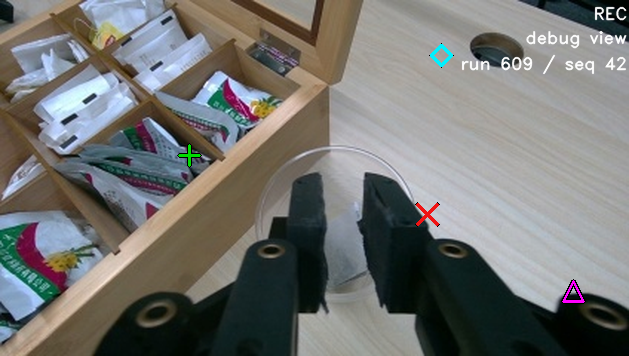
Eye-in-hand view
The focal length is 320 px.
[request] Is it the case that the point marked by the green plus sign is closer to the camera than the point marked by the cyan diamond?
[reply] Yes.
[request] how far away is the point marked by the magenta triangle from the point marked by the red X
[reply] 0.101 m.
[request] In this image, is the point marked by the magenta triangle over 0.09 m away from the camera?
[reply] Yes.
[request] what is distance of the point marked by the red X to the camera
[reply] 0.237 m.
